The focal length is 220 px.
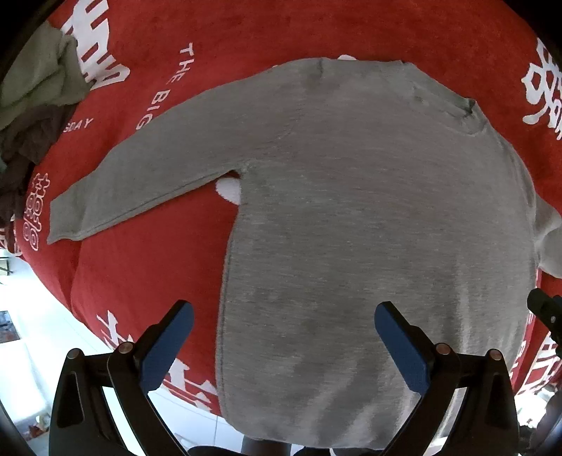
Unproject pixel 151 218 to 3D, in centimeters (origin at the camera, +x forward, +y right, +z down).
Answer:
(19.7, -13.7, -2.1)

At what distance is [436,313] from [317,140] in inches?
7.56

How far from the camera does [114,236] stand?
0.666ft

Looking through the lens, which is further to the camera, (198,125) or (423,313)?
(198,125)

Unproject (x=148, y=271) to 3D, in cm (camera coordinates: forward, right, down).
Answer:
(19.1, -13.9, 3.4)

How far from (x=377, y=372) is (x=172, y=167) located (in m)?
0.272

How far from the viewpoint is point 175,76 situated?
0.808 feet

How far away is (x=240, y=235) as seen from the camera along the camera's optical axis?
173mm

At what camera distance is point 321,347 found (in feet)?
0.513

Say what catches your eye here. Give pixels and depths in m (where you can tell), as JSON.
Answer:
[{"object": "small grey long-sleeved sweater", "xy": [369, 218], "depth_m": 0.167}, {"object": "white floor", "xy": [31, 349]}]

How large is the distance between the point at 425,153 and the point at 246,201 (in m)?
0.187

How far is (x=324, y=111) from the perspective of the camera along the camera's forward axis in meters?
0.186

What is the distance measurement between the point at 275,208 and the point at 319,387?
158 mm

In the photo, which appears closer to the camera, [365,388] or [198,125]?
[365,388]

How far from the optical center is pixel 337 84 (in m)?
0.191

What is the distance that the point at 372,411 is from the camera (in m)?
0.143

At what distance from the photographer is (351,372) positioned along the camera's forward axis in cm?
15.0

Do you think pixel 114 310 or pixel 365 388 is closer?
pixel 365 388
